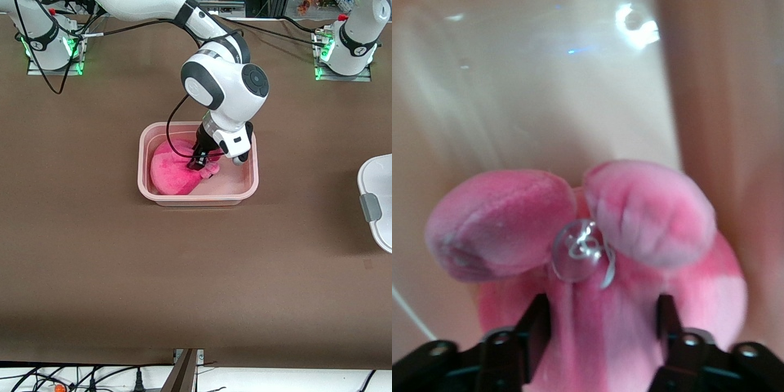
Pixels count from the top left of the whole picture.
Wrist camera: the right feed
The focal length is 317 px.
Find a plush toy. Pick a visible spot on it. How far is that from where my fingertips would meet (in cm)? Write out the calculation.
Where the fingertips would meet: at (607, 312), depth ≈ 16.4 cm
Plush toy: at (642, 212), depth ≈ 14.0 cm
Forward = object depth - fingertip depth = 14.0 - 16.4 = -2.4 cm
Right of the fingertips ≈ 1.7 cm
Down from the fingertips ≈ -5.3 cm
Straight-line distance = √(forward² + right² + down²) = √((-2.4)² + 1.7² + (-5.3)²) = 6.1 cm
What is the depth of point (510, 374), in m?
0.091
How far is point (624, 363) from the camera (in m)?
0.148
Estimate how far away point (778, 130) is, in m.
0.256
